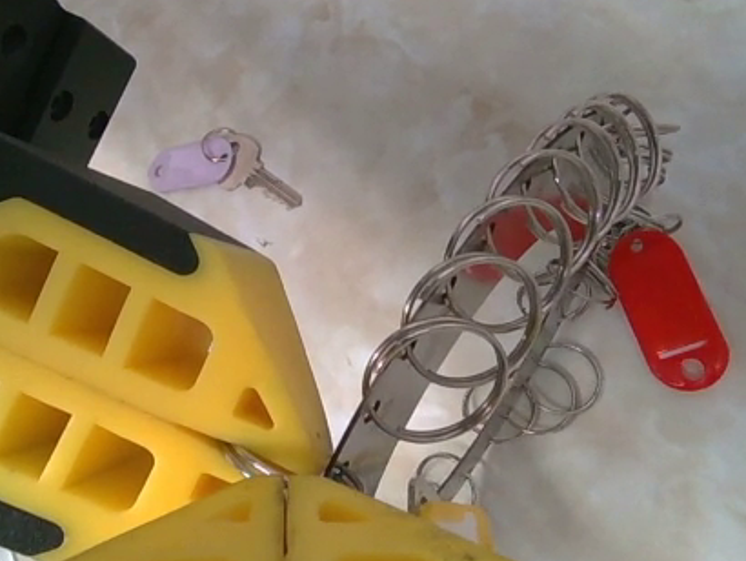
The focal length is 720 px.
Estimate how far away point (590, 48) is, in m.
0.255
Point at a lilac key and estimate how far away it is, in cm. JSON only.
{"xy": [201, 163], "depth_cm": 33.1}
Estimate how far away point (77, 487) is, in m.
0.102
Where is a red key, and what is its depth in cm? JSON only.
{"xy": [681, 343], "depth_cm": 20.1}
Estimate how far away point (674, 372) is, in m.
0.202
